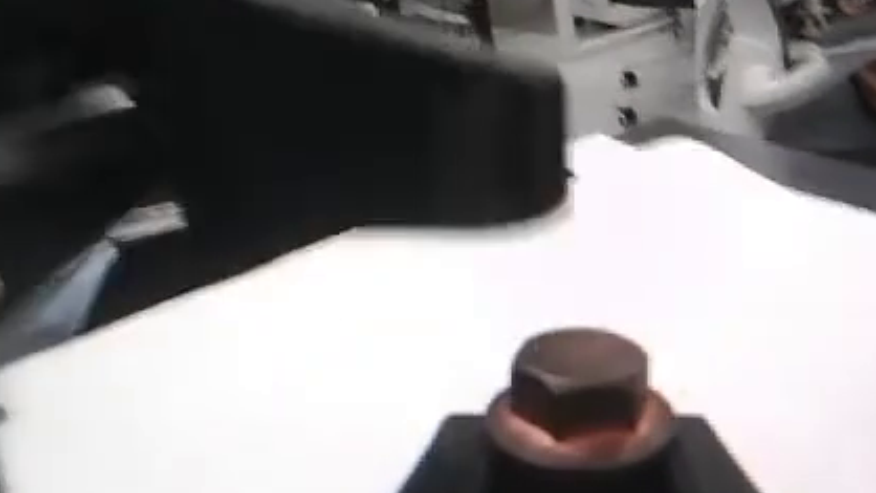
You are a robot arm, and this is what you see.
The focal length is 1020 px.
I'd like to know the width of the coppery-brown bolt near [581, 378]. In centimeters, please.
Answer:
approx. 1.5 centimeters
How far into the scene is the coppery-brown bolt near [581, 378], counting from the camera? In centimeters, please.
Answer:
approx. 10.5 centimeters
